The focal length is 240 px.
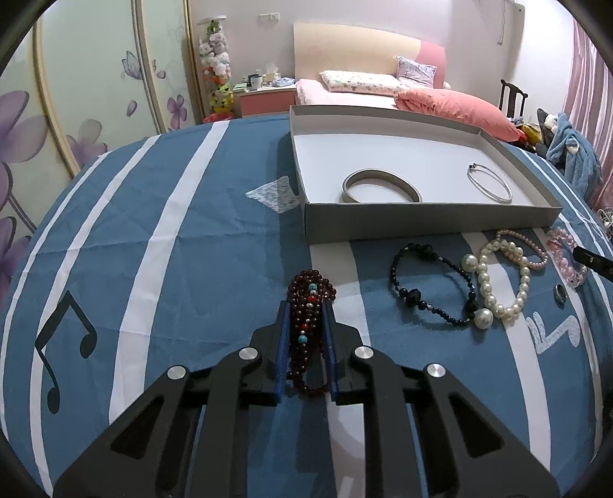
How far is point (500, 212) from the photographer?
150mm

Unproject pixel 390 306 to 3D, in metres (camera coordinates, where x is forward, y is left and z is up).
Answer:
(0.132, -0.050, -0.034)

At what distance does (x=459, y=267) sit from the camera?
14.7 cm

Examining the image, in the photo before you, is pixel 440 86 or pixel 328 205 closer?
pixel 328 205

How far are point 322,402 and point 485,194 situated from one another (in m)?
0.266

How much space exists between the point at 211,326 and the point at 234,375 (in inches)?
2.85

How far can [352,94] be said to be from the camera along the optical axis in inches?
56.21

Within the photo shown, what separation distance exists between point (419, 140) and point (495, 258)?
0.209 meters

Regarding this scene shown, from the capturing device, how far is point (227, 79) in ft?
5.022

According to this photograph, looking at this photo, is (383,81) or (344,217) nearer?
(344,217)

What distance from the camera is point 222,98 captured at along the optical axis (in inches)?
63.08

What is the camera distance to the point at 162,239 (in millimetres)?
166

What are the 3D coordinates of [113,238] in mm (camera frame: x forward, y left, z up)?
(169, 182, 10)

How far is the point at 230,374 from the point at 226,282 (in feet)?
0.291

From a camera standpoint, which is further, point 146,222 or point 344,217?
point 146,222

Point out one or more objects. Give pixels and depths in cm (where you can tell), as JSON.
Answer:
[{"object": "small dark ring", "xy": [560, 294]}, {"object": "dark red bead bracelet", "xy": [308, 303]}, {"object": "black bead bracelet", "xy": [433, 289]}, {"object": "grey shallow box", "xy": [422, 224], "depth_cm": 15.4}, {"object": "grey bangle", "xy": [381, 186]}, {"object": "thin silver bangle", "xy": [490, 182]}]

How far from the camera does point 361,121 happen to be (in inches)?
11.07

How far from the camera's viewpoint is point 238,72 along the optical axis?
5.292 feet
